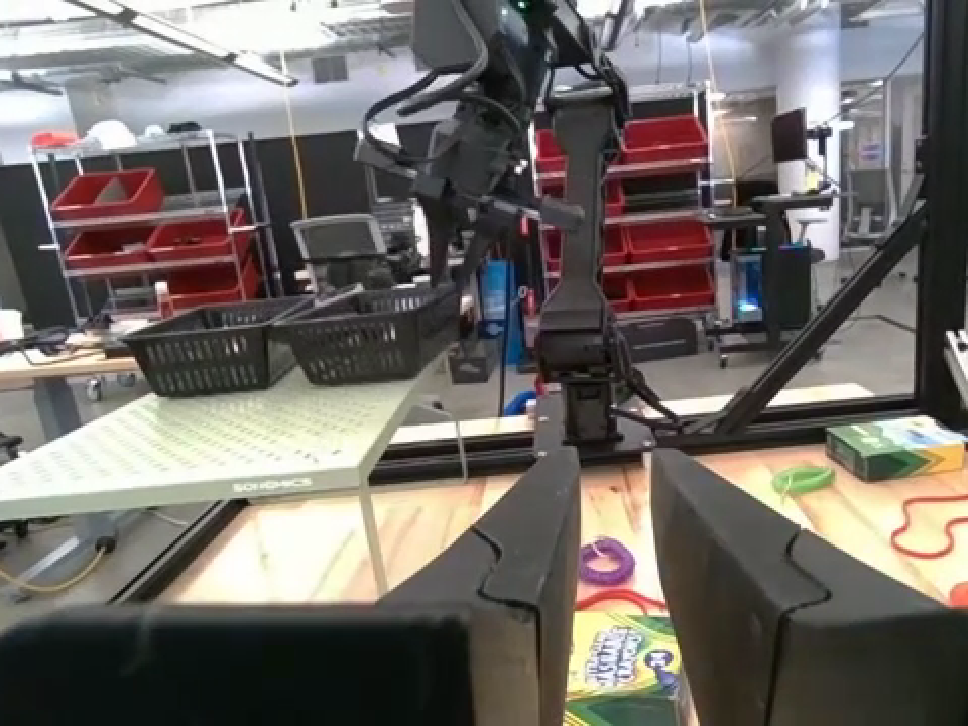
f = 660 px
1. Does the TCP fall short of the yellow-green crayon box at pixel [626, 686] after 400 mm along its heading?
Nope.
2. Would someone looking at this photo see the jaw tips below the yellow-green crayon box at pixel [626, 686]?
Nope.
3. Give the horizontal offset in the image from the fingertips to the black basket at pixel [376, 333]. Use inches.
Left by 5.6 in.
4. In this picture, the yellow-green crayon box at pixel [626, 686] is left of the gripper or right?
Right.
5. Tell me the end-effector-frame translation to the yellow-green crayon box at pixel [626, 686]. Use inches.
Right by 1.0 in, then down by 8.5 in, then forward by 6.5 in.
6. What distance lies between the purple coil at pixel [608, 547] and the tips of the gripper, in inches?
About 16.4 in.
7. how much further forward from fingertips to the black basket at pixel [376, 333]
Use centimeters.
About 35.7 cm.
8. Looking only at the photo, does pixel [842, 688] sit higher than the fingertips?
Nope.
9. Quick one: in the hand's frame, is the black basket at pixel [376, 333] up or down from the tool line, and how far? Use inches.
Down by 3.2 in.
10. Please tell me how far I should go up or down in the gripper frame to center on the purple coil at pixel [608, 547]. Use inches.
Down by 9.8 in.
